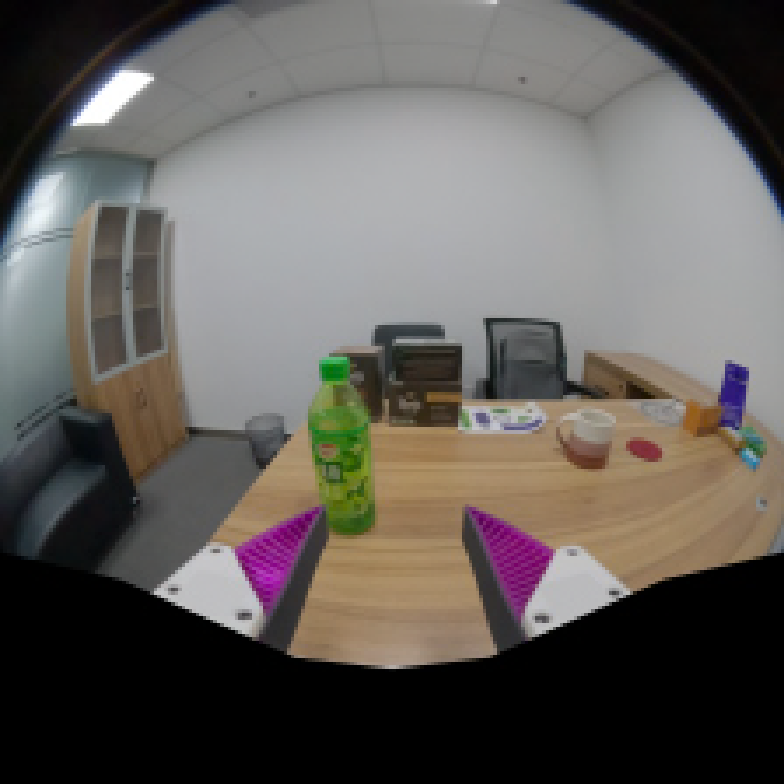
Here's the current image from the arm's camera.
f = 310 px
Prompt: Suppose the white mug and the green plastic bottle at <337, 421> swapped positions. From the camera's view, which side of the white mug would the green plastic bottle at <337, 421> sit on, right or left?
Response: Right

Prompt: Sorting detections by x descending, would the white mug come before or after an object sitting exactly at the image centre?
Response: Before

